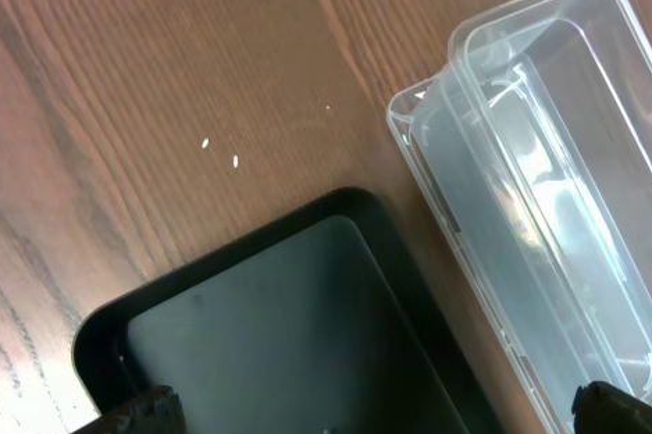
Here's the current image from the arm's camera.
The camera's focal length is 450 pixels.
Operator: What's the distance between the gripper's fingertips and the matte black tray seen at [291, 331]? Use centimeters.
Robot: 20.5
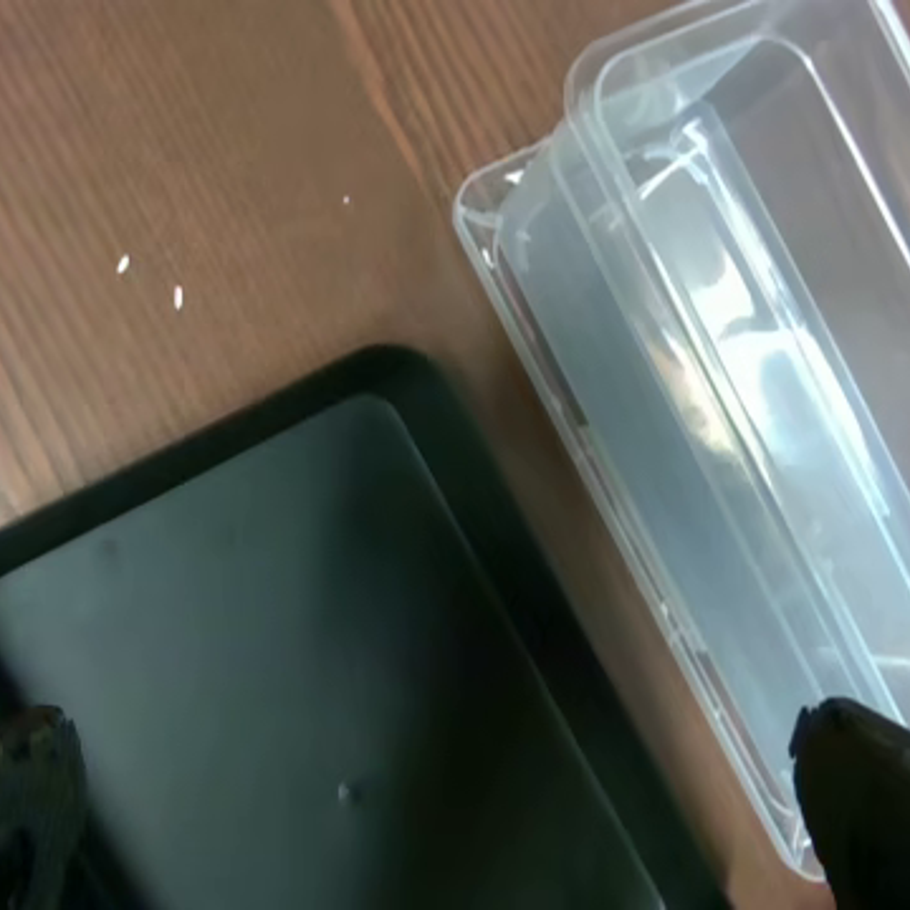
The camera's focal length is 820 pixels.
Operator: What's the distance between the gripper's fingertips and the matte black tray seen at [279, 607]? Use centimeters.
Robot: 20.5
